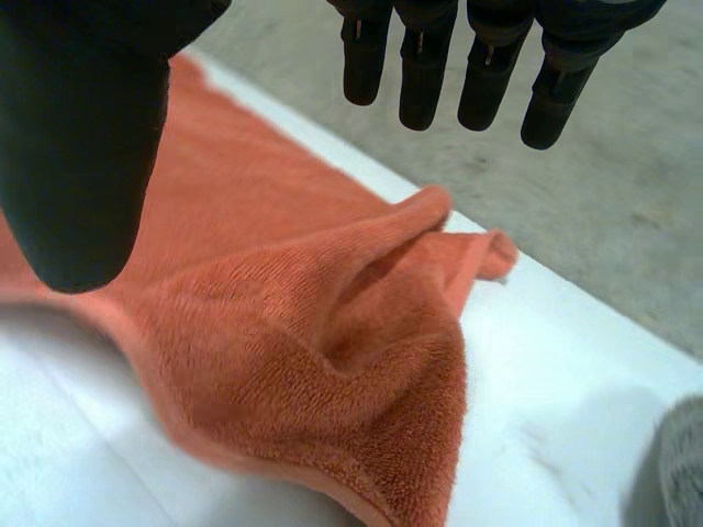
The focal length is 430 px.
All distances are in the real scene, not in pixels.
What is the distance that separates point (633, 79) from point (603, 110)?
1.61 inches

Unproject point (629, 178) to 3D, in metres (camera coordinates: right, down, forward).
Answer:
(0.334, -0.097, 0.508)

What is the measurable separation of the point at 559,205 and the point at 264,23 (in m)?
0.553

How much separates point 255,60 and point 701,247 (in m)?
0.702

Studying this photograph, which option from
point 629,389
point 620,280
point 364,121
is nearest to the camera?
point 629,389

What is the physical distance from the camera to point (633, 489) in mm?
241

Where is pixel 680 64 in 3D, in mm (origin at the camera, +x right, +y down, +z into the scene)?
(360, -212, 464)

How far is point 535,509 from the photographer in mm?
209

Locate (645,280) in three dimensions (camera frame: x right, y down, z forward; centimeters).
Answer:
(36.2, 2.5, 52.2)

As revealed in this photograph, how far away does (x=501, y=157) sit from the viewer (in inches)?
22.68

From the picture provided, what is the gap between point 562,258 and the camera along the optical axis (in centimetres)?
56.4

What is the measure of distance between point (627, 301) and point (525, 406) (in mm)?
353

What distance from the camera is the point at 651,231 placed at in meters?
0.508

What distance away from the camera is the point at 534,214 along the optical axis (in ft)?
1.870

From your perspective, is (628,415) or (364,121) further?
(364,121)

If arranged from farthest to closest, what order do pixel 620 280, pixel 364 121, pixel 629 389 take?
1. pixel 364 121
2. pixel 620 280
3. pixel 629 389

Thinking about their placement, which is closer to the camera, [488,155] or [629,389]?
[629,389]

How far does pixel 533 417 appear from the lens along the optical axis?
26.9 centimetres

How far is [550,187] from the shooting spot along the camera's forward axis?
0.553 m

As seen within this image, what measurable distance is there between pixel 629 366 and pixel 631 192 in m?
0.223

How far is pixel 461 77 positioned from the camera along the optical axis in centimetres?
58.2

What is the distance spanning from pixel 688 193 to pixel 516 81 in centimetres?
23.6

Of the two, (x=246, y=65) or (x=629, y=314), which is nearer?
(x=629, y=314)
